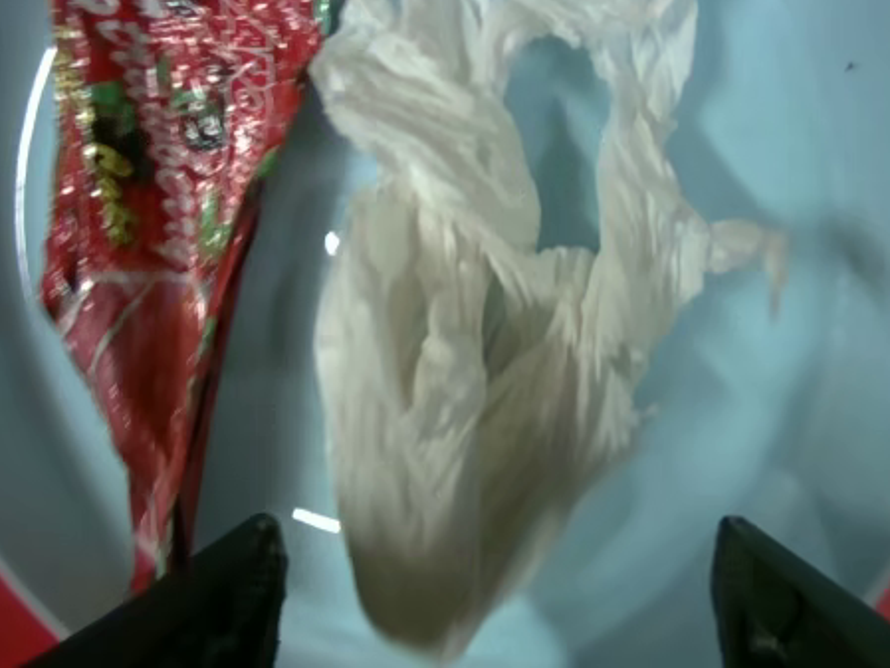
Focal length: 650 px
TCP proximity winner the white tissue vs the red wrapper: The white tissue.
